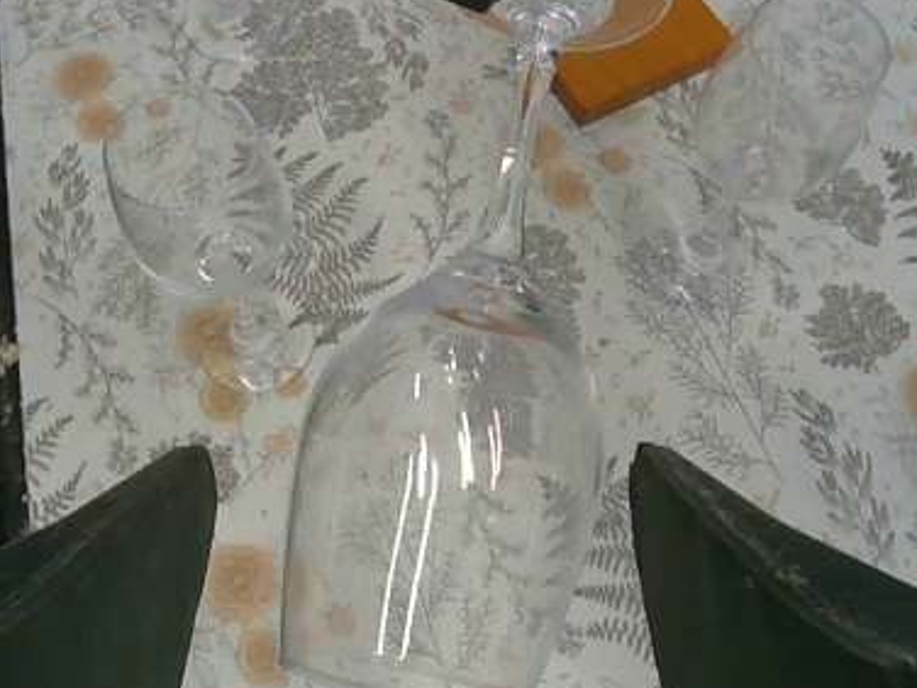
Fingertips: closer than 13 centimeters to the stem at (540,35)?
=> nope
